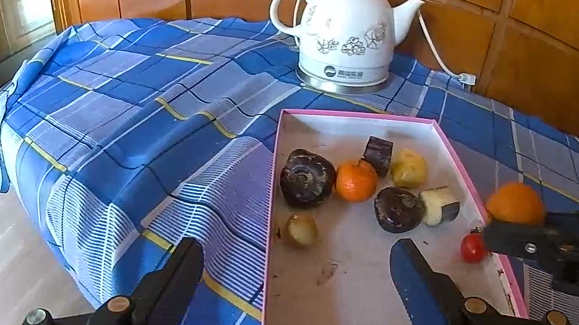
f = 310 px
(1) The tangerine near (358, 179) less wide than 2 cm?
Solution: no
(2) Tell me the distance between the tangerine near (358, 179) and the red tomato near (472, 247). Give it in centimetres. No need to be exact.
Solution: Straight line: 12 cm.
